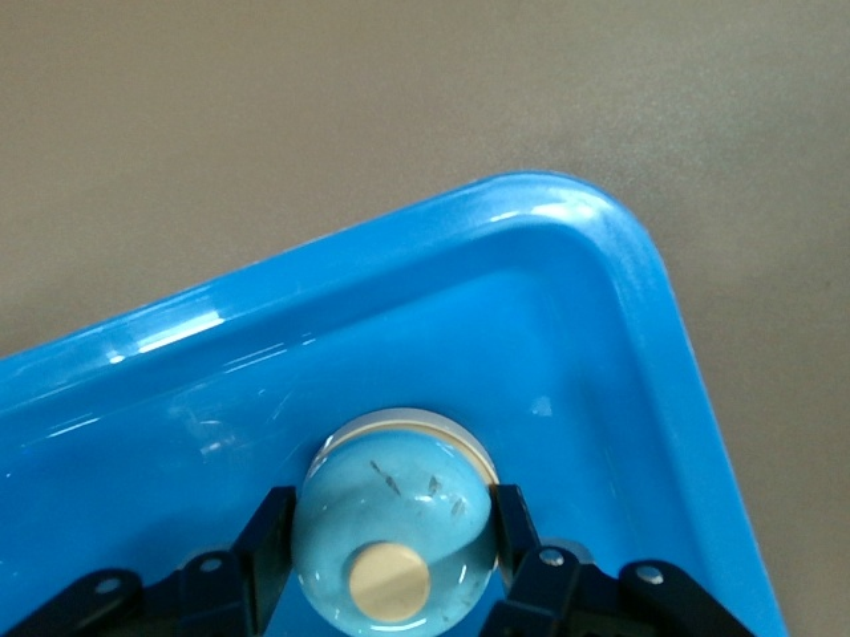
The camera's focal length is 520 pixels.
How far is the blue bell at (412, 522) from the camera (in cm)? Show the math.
Physical span ≈ 5.4 cm
Edges: (292, 522), (494, 522)
Span in pixels = 494 − 292 = 202 px
Depth = focal length × physical span ÷ span in pixels = 520 × 5.4 ÷ 202 = 13.9 cm
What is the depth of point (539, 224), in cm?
13.2
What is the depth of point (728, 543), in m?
0.14
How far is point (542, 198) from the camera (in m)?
0.13
